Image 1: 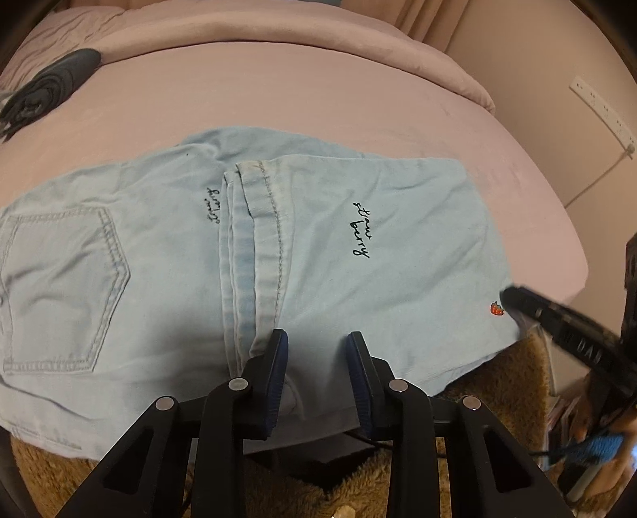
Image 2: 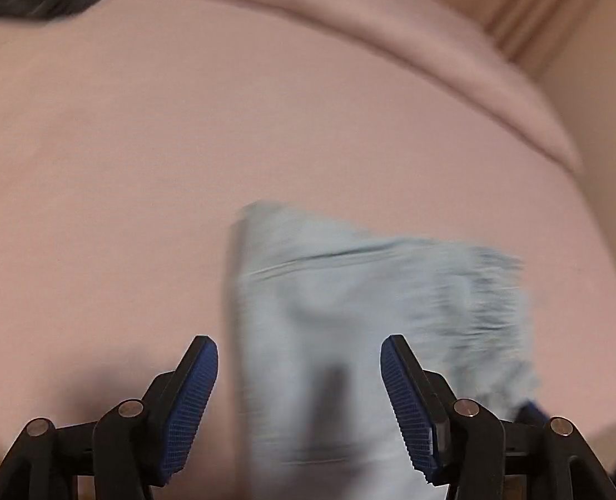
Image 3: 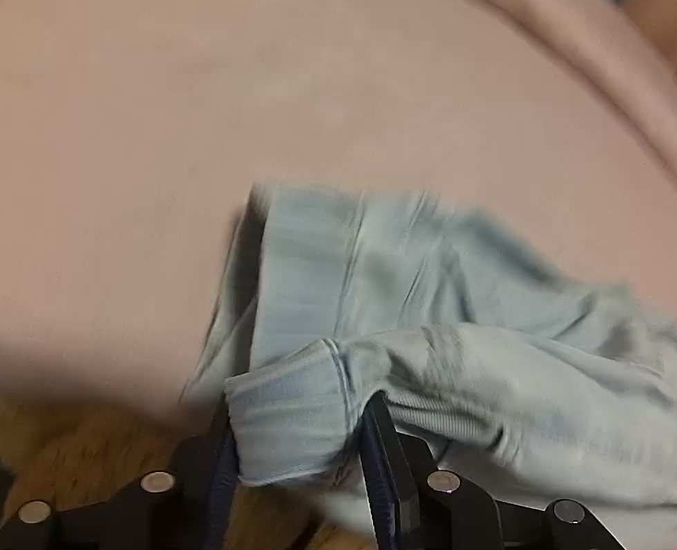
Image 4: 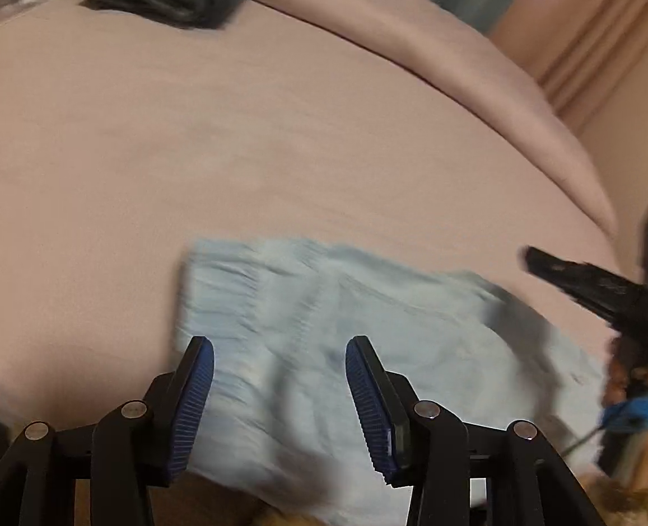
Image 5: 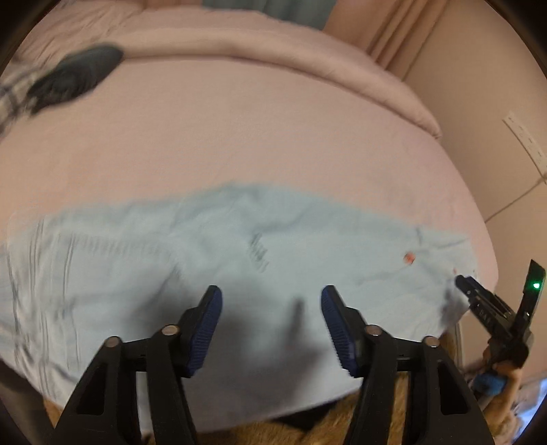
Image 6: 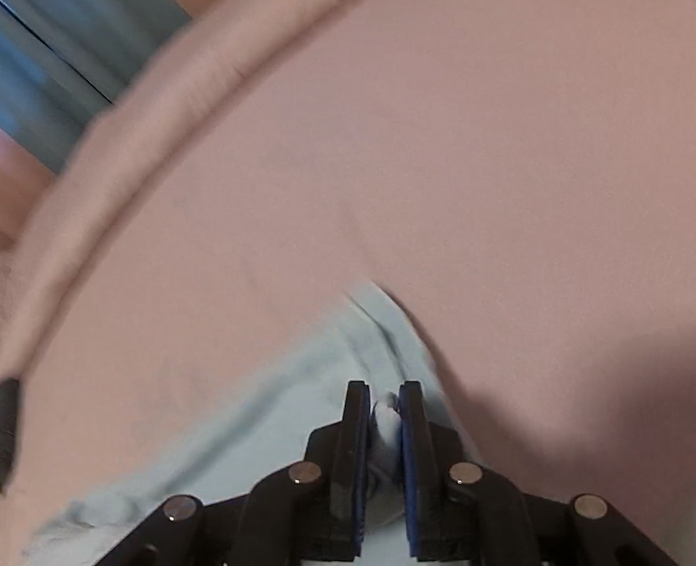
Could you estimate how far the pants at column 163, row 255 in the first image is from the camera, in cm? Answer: Approx. 11.2 centimetres.
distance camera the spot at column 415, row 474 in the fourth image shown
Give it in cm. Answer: Approx. 6.6 centimetres.
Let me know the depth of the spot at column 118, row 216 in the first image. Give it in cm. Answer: Approx. 11.1 centimetres.
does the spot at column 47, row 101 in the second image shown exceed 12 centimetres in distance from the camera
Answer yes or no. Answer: Yes.
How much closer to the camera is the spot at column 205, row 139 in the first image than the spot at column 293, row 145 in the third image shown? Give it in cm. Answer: 6.9 centimetres.
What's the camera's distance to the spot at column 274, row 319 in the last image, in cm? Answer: Approx. 24.6 centimetres.
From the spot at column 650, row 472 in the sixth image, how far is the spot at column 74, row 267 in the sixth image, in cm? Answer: Approx. 80.7 centimetres.
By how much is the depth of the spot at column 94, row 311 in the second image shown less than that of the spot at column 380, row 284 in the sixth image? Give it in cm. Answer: 4.8 centimetres.
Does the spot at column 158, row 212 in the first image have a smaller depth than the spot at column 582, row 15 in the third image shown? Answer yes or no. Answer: Yes.
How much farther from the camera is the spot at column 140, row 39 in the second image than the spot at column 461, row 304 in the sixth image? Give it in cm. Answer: 14.1 centimetres.
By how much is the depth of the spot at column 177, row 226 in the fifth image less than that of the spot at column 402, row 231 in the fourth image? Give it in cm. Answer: 13.8 centimetres.
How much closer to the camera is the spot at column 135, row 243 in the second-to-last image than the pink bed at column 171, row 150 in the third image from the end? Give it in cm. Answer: 8.9 centimetres.
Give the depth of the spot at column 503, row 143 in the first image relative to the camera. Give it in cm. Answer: Approx. 43.2 centimetres.
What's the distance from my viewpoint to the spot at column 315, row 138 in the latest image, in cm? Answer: Approx. 32.5 centimetres.
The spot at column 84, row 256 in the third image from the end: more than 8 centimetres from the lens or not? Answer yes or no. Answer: Yes.
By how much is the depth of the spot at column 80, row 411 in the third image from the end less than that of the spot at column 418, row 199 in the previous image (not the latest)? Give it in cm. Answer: 18.3 centimetres.
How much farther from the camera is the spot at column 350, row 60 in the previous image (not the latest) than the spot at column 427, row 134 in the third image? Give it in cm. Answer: 23.6 centimetres.
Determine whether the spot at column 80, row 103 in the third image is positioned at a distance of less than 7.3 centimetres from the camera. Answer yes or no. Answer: No.
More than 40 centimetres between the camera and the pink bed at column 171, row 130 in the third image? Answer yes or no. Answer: No.
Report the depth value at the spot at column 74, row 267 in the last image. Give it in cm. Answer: Approx. 62.3 centimetres.
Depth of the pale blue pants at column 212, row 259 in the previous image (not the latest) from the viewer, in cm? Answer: Approx. 16.4 centimetres.
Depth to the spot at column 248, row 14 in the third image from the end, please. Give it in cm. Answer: Approx. 44.3 centimetres.
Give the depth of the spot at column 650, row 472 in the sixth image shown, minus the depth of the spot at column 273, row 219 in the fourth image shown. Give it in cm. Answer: -14.8 centimetres.
